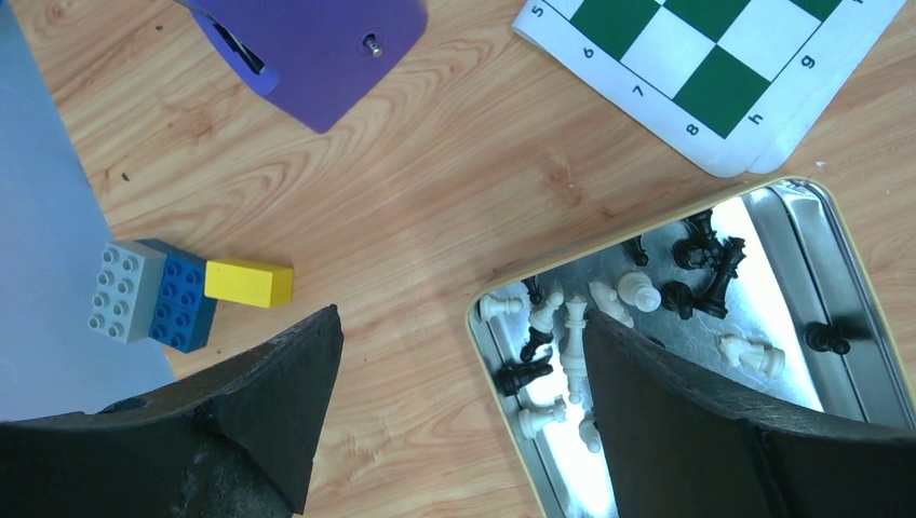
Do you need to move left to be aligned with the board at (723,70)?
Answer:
no
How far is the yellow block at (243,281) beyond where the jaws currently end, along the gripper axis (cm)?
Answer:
The along-axis distance from the fingertips to the yellow block at (243,281) works out to 10.2 centimeters.
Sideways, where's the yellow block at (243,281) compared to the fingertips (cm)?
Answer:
Taken left-right from the claw, the yellow block at (243,281) is located 14.5 centimeters to the left.
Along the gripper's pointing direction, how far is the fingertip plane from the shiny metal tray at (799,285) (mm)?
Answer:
To be level with the shiny metal tray at (799,285), the gripper must still advance 74 millimeters.
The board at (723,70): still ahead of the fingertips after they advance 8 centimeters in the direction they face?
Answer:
yes
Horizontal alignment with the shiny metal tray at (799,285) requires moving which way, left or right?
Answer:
To line up with the shiny metal tray at (799,285), the gripper must shift right.
